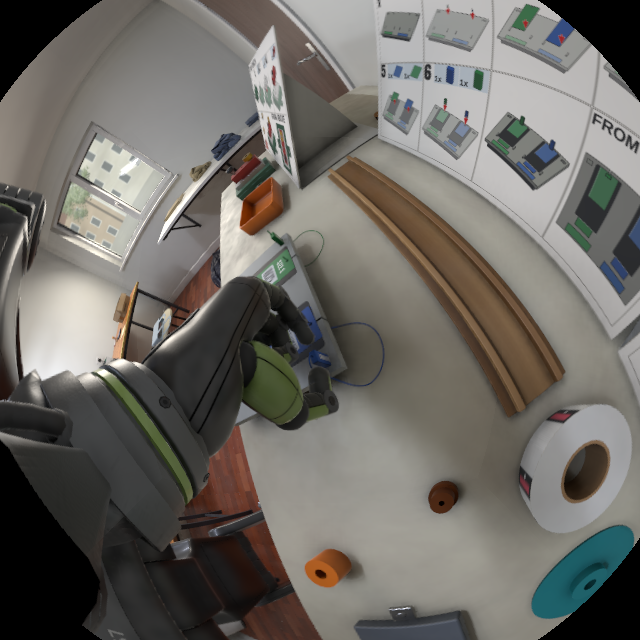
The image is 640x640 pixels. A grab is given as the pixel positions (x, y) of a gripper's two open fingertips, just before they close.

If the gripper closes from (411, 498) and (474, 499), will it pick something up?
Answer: Yes

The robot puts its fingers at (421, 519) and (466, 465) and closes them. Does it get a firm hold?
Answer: Yes

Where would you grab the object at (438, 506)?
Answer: [[416, 490], [471, 496]]

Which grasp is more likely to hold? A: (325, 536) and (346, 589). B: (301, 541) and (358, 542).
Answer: A

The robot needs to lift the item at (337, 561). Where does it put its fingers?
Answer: [[311, 546], [354, 580]]

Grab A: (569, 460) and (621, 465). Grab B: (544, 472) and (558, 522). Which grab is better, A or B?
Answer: A

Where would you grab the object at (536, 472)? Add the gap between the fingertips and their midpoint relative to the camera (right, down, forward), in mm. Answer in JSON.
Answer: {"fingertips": [[514, 505], [570, 394]], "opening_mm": 90, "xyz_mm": [161, 94, 89]}

